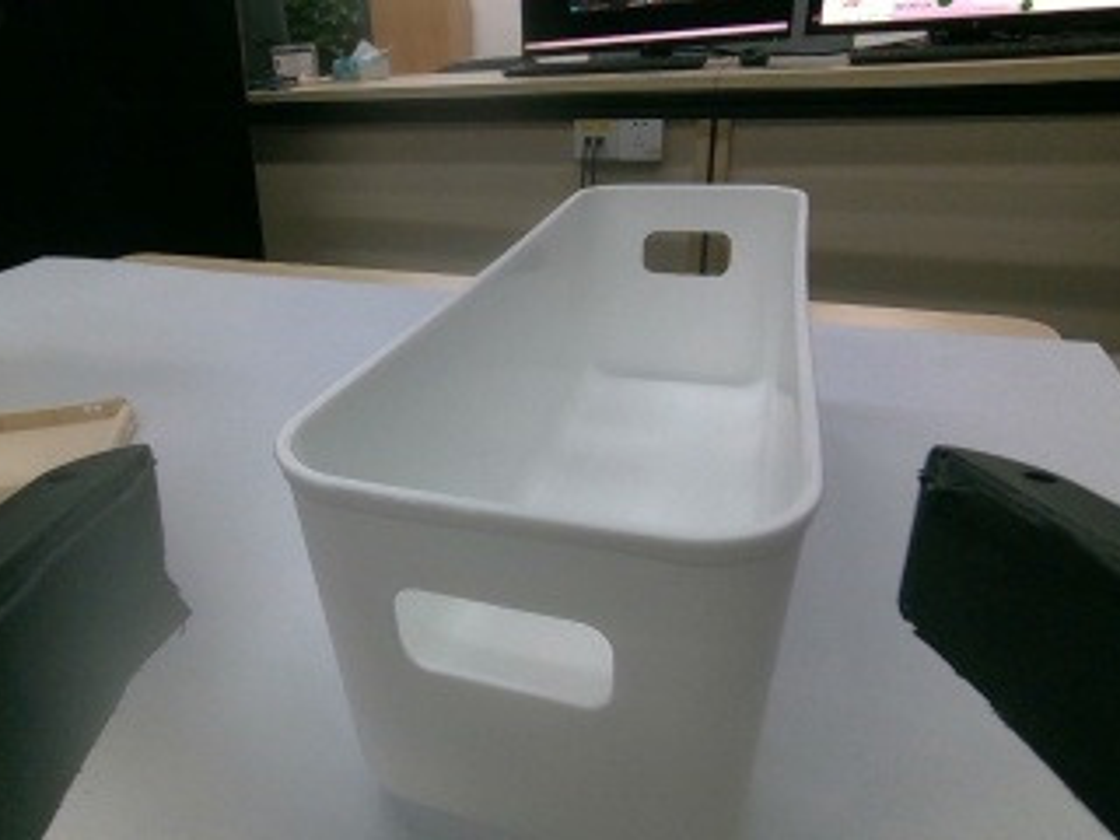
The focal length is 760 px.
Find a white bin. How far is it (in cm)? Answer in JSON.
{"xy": [551, 470], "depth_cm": 31.2}
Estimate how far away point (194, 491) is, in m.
0.320
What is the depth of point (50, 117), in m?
1.546
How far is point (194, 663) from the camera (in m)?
0.231
